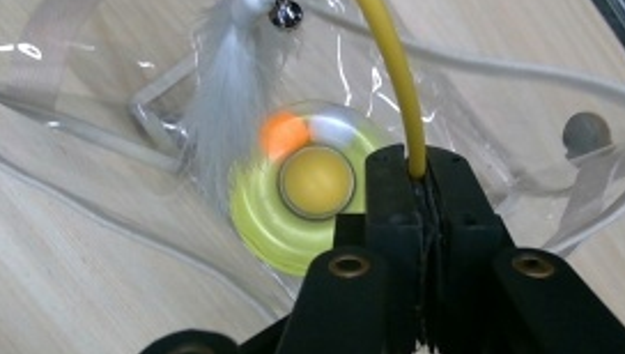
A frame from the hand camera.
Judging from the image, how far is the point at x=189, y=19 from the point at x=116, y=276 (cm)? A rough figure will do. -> It's about 19 cm.
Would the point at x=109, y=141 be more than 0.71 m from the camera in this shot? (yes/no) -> No.
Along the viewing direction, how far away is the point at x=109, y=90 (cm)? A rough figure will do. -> Close to 37 cm.
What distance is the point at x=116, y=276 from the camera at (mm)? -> About 368 mm.
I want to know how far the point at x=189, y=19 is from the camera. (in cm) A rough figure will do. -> It's 38 cm away.
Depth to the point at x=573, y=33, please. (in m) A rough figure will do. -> Close to 0.42 m.
